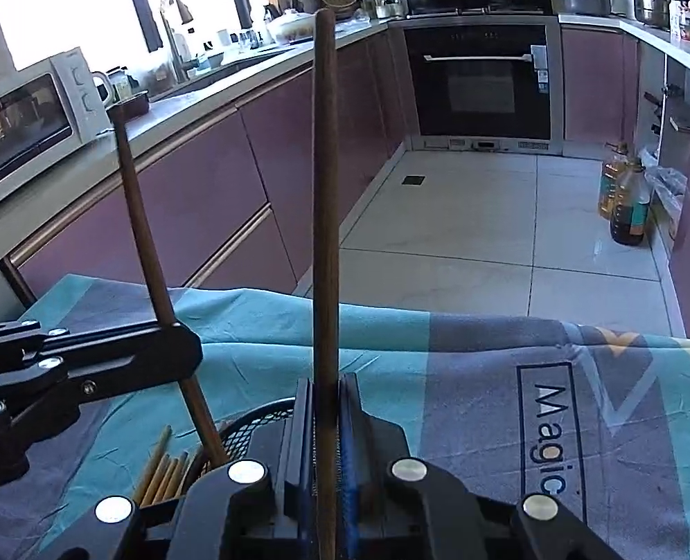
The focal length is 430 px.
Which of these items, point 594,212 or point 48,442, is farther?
point 594,212

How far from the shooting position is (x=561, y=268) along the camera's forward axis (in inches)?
54.28

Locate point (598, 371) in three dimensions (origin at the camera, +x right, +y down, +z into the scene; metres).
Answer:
(0.169, 0.059, 0.242)

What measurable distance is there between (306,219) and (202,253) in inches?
20.43

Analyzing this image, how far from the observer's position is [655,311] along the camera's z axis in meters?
1.125

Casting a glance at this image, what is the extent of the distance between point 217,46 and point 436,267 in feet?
4.334

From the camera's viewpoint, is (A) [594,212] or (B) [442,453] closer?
(B) [442,453]

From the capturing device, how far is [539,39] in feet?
5.493

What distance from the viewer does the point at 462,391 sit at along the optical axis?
0.261 meters

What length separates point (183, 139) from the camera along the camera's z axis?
0.883m

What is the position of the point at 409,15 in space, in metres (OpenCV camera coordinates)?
(0.364, -1.432, 1.973)

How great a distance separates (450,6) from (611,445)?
230.1 cm

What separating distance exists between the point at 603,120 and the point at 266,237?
1.799 m

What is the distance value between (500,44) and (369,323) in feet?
6.687

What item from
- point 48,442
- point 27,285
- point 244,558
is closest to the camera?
point 244,558

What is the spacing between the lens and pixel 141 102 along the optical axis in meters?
0.985

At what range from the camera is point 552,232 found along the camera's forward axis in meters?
1.544

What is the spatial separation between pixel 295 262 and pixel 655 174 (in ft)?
4.370

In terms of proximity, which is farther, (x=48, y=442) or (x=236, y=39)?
(x=236, y=39)

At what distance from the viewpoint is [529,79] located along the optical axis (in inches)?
72.15

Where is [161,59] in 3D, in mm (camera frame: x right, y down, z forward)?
(-651, -806, 1290)

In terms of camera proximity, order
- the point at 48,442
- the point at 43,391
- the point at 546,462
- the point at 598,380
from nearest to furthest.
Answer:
the point at 43,391
the point at 546,462
the point at 598,380
the point at 48,442

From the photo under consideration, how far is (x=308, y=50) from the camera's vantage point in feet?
4.344
